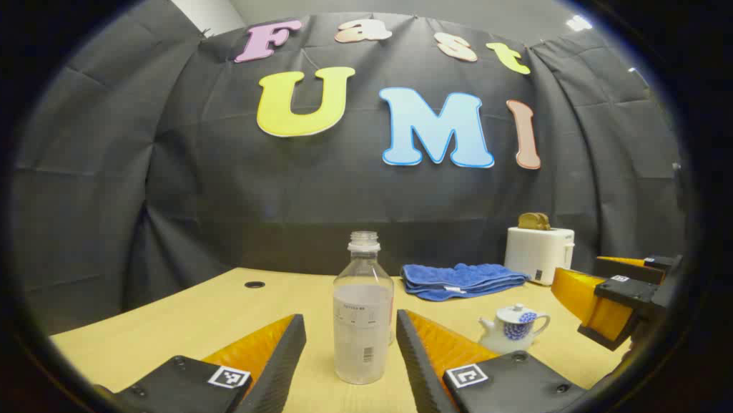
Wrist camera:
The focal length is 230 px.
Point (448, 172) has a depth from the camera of 0.67 metres.
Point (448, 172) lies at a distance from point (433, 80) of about 0.40 metres.
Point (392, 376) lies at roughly 0.21 metres from the camera.
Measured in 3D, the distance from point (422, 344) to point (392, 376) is 0.19 metres.
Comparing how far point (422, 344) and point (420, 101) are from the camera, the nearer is point (422, 344).
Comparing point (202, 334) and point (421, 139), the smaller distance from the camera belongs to point (202, 334).
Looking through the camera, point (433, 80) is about 0.69 metres away.
